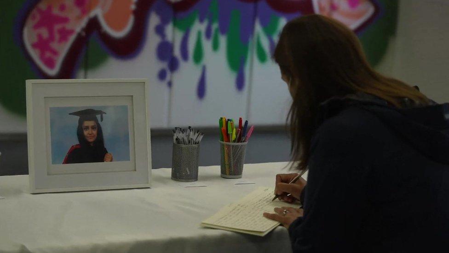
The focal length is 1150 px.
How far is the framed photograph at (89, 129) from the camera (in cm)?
287.5
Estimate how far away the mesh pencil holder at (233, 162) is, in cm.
303.1
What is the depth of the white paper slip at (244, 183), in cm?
299.9
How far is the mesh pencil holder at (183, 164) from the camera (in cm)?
297.9
